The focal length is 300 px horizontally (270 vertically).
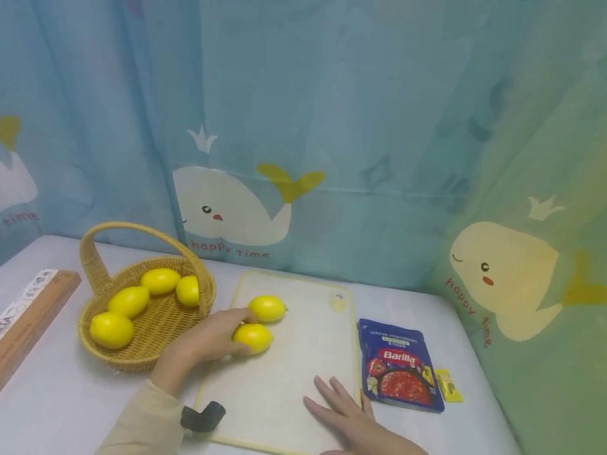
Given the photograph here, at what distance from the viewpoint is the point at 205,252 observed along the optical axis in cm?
69.9

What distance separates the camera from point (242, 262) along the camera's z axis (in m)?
0.720

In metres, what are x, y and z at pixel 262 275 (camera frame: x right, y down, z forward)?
(-0.099, 0.127, 0.713)

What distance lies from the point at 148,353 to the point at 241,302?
0.629ft

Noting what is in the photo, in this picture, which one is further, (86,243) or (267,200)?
(267,200)

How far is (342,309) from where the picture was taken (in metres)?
0.661

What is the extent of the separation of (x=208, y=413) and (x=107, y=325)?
22.6cm

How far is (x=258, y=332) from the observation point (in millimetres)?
534

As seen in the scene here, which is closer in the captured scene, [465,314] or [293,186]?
[293,186]

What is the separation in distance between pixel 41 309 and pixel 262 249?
42.4 cm

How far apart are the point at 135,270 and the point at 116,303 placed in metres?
0.083

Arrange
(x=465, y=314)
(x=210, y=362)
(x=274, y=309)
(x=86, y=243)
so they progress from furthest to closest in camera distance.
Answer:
1. (x=465, y=314)
2. (x=274, y=309)
3. (x=210, y=362)
4. (x=86, y=243)

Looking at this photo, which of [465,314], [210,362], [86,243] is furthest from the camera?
[465,314]

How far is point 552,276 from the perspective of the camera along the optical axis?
1.707ft

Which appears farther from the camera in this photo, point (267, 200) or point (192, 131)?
point (267, 200)

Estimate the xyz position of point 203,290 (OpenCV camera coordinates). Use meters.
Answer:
(-0.156, 0.110, 0.459)

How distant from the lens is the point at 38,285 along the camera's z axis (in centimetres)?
53.8

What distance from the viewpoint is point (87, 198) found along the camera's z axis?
2.080ft

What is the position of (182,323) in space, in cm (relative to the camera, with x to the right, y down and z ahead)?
(-23.0, 20.4, 55.6)

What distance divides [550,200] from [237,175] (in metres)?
0.504

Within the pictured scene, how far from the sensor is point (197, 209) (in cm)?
59.7

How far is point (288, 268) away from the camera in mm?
734

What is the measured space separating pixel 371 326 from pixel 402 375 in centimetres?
11.4
